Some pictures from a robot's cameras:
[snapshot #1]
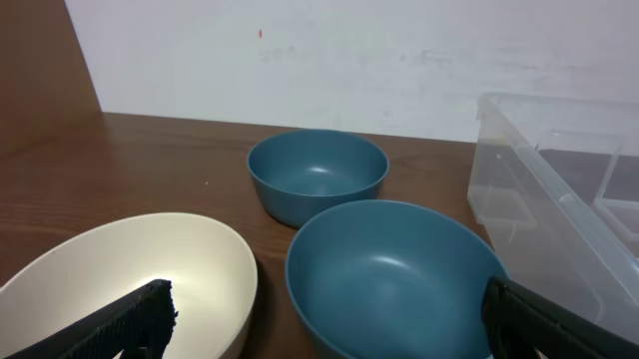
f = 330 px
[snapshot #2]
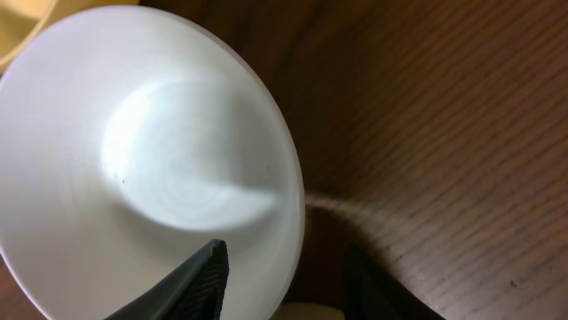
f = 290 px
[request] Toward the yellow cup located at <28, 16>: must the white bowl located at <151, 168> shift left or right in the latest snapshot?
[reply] left
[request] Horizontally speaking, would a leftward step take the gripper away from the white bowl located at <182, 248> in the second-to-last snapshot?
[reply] nope
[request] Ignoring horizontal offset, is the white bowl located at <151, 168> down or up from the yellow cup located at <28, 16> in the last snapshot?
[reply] down
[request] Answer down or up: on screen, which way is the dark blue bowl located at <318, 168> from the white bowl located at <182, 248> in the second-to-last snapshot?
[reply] up
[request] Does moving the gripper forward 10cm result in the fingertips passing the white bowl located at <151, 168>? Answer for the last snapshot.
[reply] yep
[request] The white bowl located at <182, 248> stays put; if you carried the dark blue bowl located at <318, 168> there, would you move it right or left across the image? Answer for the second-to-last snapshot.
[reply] left
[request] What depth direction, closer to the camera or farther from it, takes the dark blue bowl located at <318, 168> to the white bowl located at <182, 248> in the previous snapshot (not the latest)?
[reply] closer
